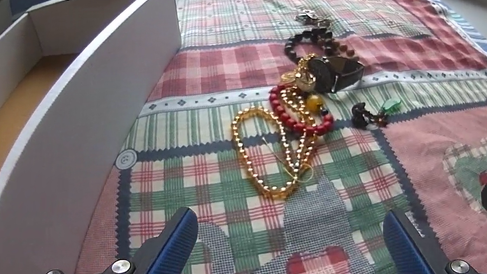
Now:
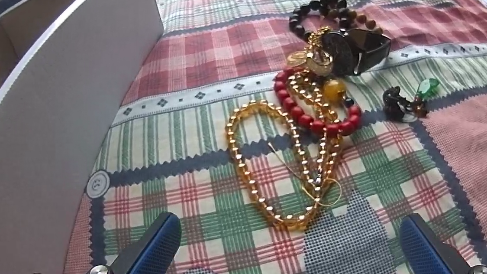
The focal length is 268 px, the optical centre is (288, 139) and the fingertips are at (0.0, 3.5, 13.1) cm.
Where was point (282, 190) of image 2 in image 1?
[270, 170]
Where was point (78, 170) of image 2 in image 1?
[108, 150]
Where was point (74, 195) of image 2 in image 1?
[105, 166]
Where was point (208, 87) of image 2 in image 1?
[218, 94]
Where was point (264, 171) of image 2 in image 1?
[258, 156]
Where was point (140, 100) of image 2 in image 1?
[163, 99]
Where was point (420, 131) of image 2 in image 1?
[379, 137]
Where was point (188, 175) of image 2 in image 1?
[201, 156]
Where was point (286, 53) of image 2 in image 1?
[280, 72]
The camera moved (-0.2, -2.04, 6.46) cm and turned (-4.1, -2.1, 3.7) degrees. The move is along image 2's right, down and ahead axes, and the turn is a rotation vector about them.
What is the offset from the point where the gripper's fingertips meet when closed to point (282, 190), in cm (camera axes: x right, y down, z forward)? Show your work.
In image 1: (270, 170)
Lens distortion: small
Corrected for the turn = (270, 170) rotated by (4.1, 2.1, -3.7) degrees = (281, 151)
Disparity in y = 151 - 190 = -39 px
Pixels from centre = 151 - 139 = 12 px
Depth = (focal length × move down - pixels from centre × move ahead) / disparity = (268 × (-2.04) - 12 × 6.46) / (-39) = (-546.72 - 77.52) / (-39) = -624.24 / (-39) = 16.0 cm
Right of the camera = (x - centre x) × depth / focal length = (282 - 288) × 16.0 / 268 = -0.4 cm
Down from the camera = (y - centre y) × depth / focal length = (190 - 139) × 16.0 / 268 = 3.0 cm
From the fingertips = (right, down, depth) - fingertips = (-0.4, 3.0, 16.0) - (0.0, 3.5, 13.1) = (-0.4, -0.5, 2.9) cm
Is that point where the fingertips would close? no
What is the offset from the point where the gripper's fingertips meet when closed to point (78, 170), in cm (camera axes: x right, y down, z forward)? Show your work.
In image 1: (108, 150)
Lens distortion: too large to triangulate
Depth by eye ≈ 14.8 cm
Right of the camera ≈ -15.2 cm
Down from the camera ≈ 2.2 cm
From the fingertips = (right, down, depth) - fingertips = (-15.2, 2.2, 14.8) - (0.0, 3.5, 13.1) = (-15.2, -1.3, 1.7) cm
Is that point where the fingertips would close? no
